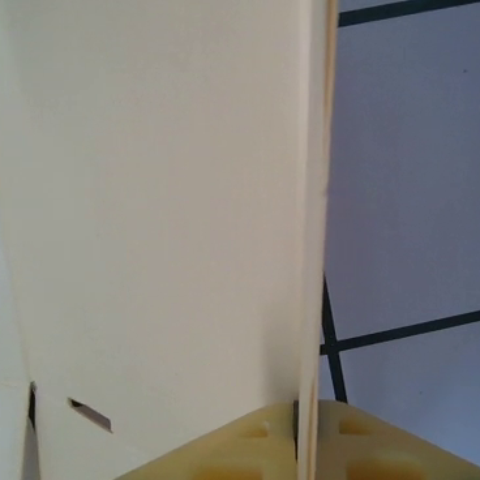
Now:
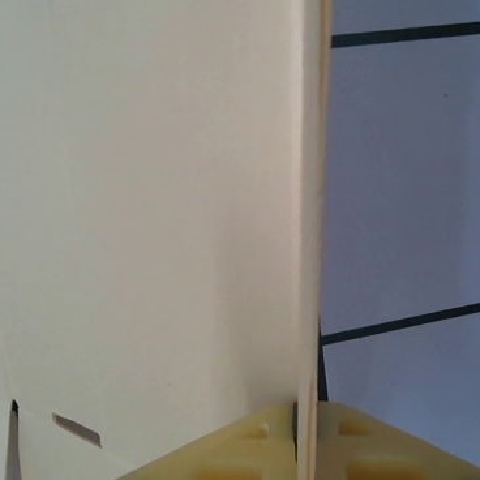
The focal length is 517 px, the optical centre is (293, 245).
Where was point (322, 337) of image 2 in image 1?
[349, 337]
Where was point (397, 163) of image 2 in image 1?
[416, 153]
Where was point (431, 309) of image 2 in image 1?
[465, 309]
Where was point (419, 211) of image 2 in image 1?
[445, 204]
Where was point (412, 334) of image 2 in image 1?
[446, 336]
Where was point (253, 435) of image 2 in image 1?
on the gripper
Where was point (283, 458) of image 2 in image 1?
on the gripper
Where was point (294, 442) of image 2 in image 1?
on the gripper
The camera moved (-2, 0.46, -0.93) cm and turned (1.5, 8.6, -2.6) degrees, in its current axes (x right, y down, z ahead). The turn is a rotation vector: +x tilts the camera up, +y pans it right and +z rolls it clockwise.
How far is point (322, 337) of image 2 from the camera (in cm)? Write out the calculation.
Same point in image 1: (349, 337)
Lens distortion: small
Corrected for the turn = (349, 337) rotated by (-1.5, -8.6, 2.6) degrees = (267, 351)
Disparity in x = 267 - 322 = -55 px
Pixels from centre = 267 - 293 = -26 px
Depth = (focal length * move right - pixels from centre * move ahead) / disparity = (517 * (-2) - (-26) * (-0.93)) / (-55) = (-1034 - 24.18) / (-55) = -1058.18 / (-55) = 19.2 cm
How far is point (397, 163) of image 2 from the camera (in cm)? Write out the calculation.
Same point in image 1: (416, 153)
Lens distortion: small
Corrected for the turn = (416, 153) rotated by (-1.5, -8.6, 2.6) degrees = (340, 173)
Disparity in x = 340 - 397 = -57 px
Pixels from centre = 340 - 293 = 47 px
Depth = (focal length * move right - pixels from centre * move ahead) / disparity = (517 * (-2) - 47 * (-0.93)) / (-57) = (-1034 - (-43.71)) / (-57) = -990.29 / (-57) = 17.4 cm
